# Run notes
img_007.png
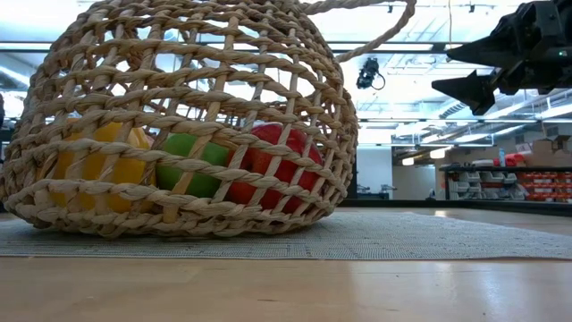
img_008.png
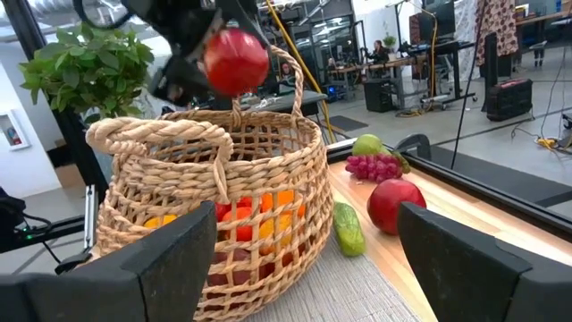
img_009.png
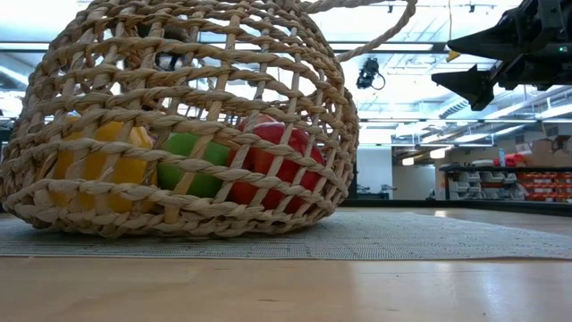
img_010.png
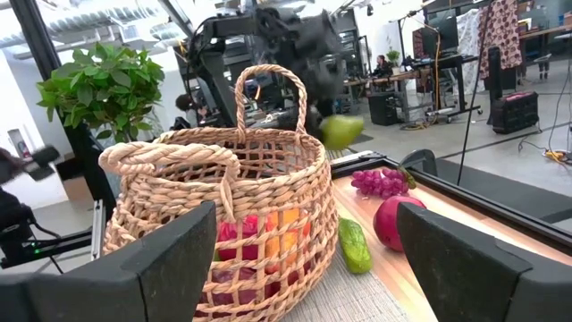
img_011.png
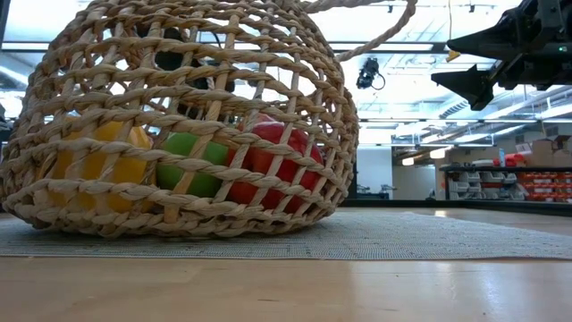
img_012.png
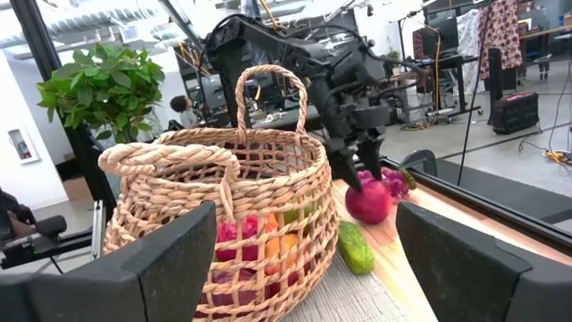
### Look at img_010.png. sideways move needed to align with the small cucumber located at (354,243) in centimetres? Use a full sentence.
Compared with the fingertips, the small cucumber located at (354,243) sits off to the side by 8.6 centimeters right.

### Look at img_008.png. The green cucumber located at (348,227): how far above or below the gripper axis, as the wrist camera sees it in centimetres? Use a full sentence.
Measured in the wrist cam image, the green cucumber located at (348,227)'s vertical distance from the end effector's aim line is 17.3 centimeters down.

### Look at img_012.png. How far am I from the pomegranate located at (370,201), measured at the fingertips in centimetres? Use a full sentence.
The pomegranate located at (370,201) lies roughly 41.6 centimeters from the fingertips.

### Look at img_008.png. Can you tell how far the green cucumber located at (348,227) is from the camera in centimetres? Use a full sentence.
The camera's distance to the green cucumber located at (348,227) comes out to 40.7 centimeters.

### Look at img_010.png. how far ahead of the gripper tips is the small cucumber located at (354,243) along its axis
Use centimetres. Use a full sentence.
Moving straight along its axis, the tool tip reaches the level of the small cucumber located at (354,243) after 24.5 centimeters.

